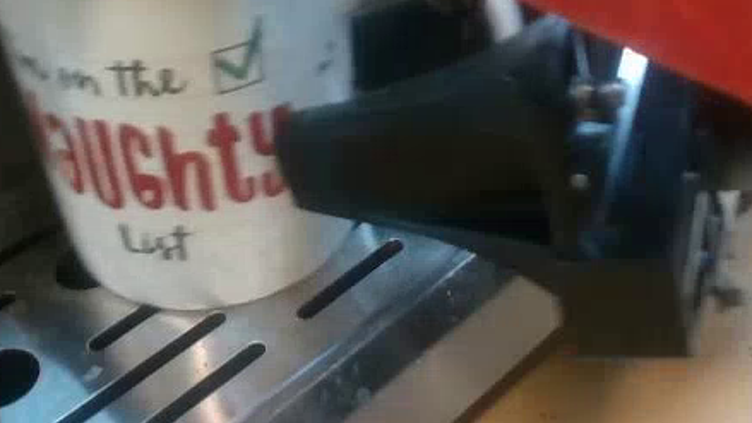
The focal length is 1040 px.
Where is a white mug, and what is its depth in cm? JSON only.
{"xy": [165, 0], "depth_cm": 20.8}
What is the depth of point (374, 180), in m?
0.22
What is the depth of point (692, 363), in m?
0.31
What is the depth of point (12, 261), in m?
0.28
